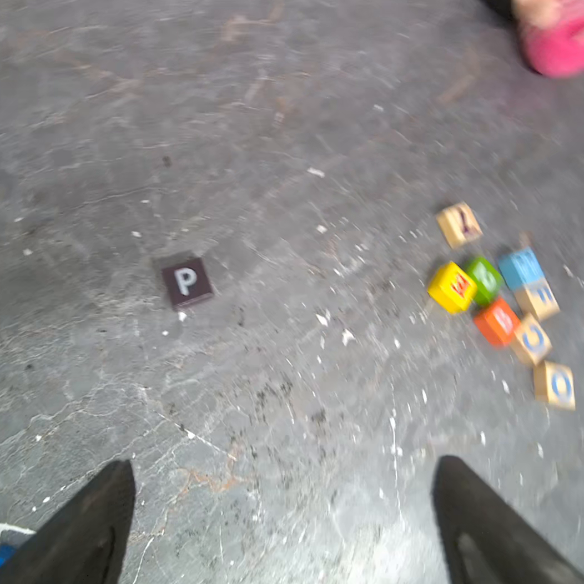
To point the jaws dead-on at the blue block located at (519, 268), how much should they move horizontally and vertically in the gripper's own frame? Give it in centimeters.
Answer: Move the gripper 22.5 centimeters right and 6.9 centimeters down.
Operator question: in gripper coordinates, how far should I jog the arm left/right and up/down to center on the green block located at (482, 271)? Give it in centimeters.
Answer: You'd move 18.4 centimeters right and 6.6 centimeters down.
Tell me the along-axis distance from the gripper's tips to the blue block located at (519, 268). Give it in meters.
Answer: Around 0.256 meters to go.
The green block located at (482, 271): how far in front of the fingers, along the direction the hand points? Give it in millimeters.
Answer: 247 millimeters along the approach axis.
